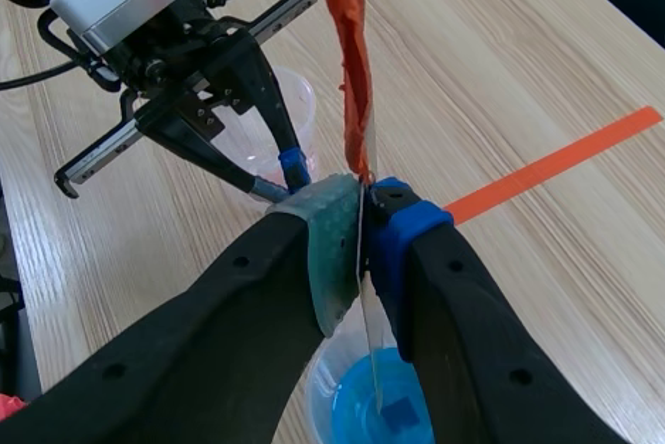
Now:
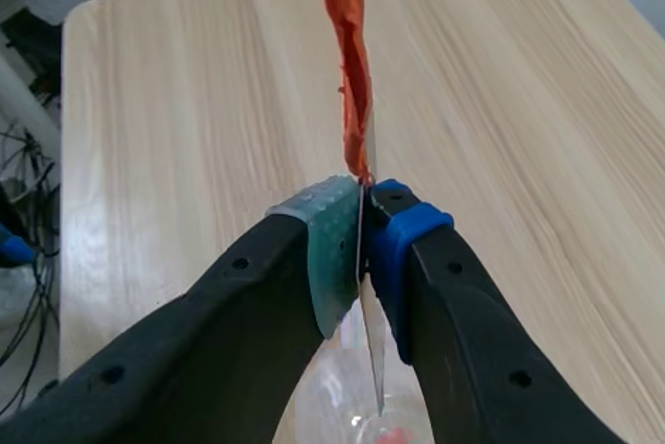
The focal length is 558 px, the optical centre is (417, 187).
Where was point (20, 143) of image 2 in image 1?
out of view
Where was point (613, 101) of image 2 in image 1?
out of view
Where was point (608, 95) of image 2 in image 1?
out of view
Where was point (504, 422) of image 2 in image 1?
on the gripper
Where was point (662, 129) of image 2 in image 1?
out of view
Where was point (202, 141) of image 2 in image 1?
hidden
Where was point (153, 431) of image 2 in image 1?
on the gripper
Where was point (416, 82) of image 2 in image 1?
out of view
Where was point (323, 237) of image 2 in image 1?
on the gripper
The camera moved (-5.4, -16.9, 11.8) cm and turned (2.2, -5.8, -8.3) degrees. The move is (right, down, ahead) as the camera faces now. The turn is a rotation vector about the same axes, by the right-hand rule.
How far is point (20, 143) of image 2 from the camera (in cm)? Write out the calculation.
Same point in image 1: out of view, so can't triangulate
Estimated depth ≈ 126.1 cm
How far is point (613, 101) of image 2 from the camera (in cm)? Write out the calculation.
Same point in image 1: out of view, so can't triangulate
Estimated depth ≈ 53.1 cm
